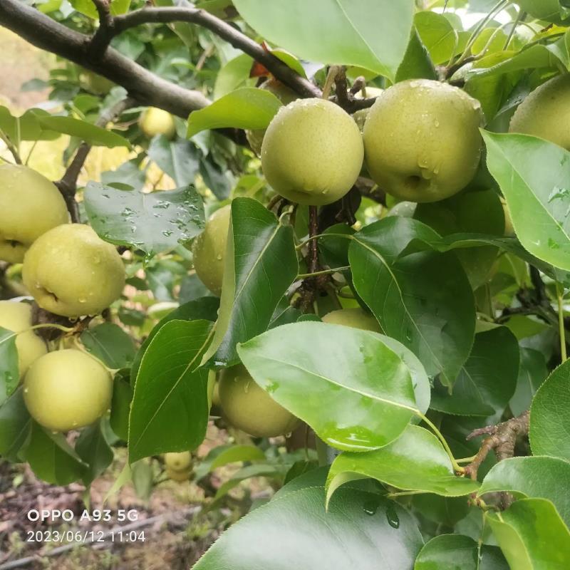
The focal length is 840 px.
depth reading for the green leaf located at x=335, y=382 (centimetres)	42.1
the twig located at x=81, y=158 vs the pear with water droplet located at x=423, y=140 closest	pear with water droplet
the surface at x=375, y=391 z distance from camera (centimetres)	42.6
